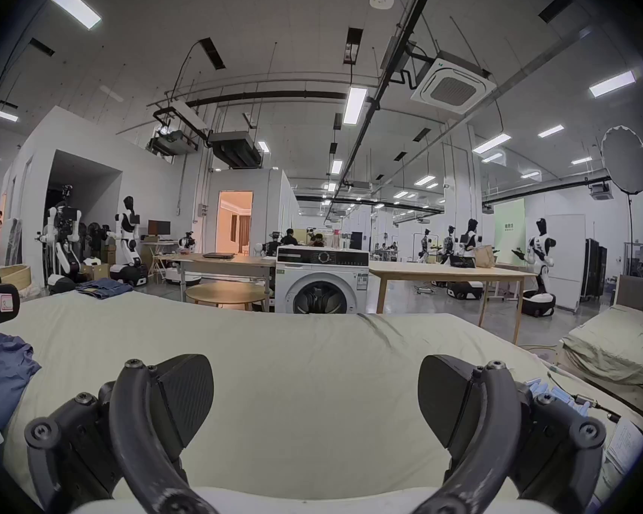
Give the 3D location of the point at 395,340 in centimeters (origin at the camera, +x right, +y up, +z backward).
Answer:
(24.3, -27.3, -64.2)

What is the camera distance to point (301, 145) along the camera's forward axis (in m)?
8.153

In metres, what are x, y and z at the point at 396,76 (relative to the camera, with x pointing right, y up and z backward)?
(1.648, 3.869, -3.349)

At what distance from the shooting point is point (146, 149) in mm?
3992

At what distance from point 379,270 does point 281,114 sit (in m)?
6.935

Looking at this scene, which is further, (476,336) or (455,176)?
(455,176)

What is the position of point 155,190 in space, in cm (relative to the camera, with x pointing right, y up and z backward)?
(-434.5, 175.1, -434.6)

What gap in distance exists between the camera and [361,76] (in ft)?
10.885

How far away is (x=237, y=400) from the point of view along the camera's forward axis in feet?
1.064

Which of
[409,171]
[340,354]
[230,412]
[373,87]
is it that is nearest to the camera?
[230,412]

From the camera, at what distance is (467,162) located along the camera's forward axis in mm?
5370

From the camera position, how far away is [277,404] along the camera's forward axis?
33.2 centimetres

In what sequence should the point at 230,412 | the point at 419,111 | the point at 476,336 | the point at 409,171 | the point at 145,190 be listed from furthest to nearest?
the point at 409,171 > the point at 419,111 > the point at 145,190 > the point at 476,336 > the point at 230,412

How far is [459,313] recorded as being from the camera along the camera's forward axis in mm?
2752

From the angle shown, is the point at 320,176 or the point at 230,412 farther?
the point at 320,176

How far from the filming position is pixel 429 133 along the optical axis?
6.420 m

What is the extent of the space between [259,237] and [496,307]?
606.2cm

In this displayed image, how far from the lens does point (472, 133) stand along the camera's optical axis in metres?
5.253

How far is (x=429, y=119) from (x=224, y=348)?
794.1 centimetres

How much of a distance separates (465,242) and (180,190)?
7247mm

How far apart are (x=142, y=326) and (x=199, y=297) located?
0.973 metres

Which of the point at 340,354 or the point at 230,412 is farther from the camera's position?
the point at 340,354

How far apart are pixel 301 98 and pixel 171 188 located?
4.640 m
